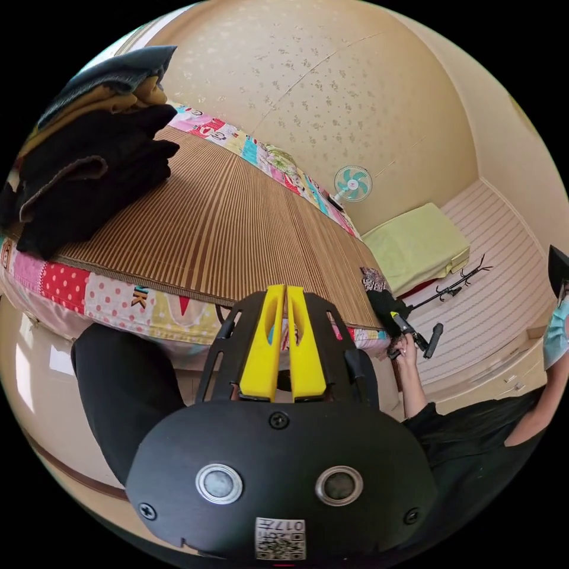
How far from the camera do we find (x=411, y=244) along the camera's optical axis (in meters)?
1.796

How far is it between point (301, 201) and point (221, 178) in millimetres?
552

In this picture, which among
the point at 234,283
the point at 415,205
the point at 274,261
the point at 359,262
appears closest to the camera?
the point at 234,283

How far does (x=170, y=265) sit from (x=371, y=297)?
85.0cm

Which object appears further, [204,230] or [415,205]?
[415,205]

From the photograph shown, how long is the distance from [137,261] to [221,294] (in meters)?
0.165

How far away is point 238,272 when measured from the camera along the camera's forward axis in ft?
1.157

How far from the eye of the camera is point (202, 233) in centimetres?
33.5

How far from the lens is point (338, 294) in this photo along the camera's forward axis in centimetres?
61.0

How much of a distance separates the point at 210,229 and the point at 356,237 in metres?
1.296

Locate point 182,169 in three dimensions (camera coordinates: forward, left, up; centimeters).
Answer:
(39.3, 33.8, 39.0)

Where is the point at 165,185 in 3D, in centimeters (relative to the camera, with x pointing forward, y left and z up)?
(32.0, 32.1, 27.4)

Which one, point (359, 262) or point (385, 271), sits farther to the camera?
point (385, 271)

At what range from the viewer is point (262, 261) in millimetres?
423

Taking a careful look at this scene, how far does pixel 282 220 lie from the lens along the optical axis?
63.0 centimetres

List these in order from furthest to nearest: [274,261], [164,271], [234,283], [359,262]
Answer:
[359,262] → [274,261] → [234,283] → [164,271]

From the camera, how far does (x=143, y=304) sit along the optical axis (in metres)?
0.204

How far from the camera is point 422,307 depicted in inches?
74.09

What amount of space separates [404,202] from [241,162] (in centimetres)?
224.6

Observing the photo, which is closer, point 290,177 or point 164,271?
point 164,271

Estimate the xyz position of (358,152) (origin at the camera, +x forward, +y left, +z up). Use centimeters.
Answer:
(131.7, -75.5, 145.1)

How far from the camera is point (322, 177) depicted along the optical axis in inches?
61.77

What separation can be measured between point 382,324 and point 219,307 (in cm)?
82.8
